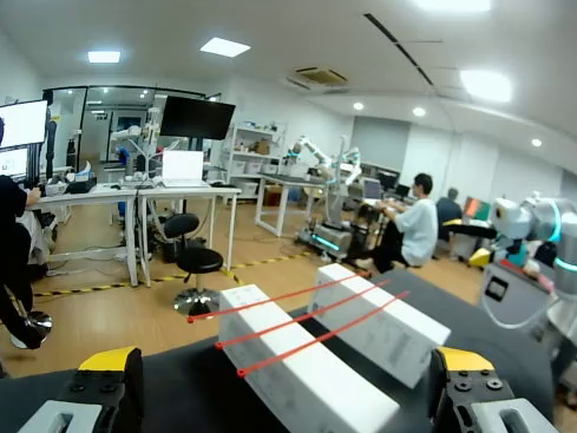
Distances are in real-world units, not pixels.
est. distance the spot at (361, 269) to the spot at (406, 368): 2.44 m
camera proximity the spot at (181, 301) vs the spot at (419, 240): the spot at (181, 301)
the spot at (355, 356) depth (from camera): 0.40 m
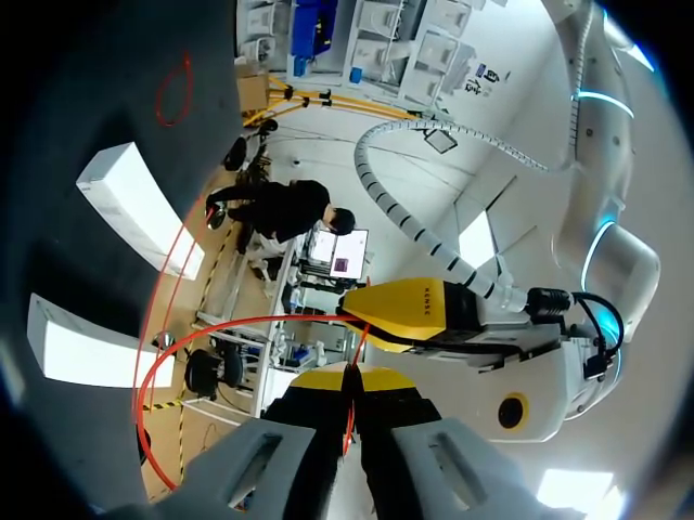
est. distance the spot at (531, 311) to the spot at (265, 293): 4.11 m
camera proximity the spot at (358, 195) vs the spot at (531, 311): the spot at (531, 311)
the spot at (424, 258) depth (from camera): 3.87 m
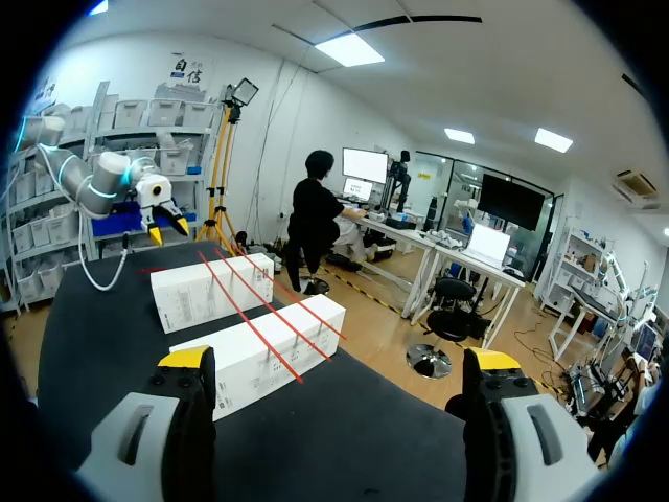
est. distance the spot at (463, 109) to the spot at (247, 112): 3.00 m
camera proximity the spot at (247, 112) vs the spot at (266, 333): the spot at (266, 333)
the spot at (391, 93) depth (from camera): 2.72 m
